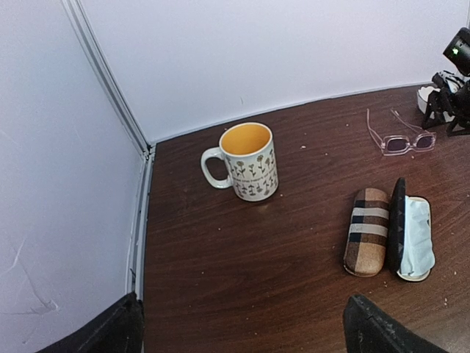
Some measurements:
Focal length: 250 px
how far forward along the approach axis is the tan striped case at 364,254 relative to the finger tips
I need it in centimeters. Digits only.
18
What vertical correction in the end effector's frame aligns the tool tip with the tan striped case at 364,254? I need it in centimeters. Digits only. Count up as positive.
-13
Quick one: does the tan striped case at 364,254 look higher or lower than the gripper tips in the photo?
higher
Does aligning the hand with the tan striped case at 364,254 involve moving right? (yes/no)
yes
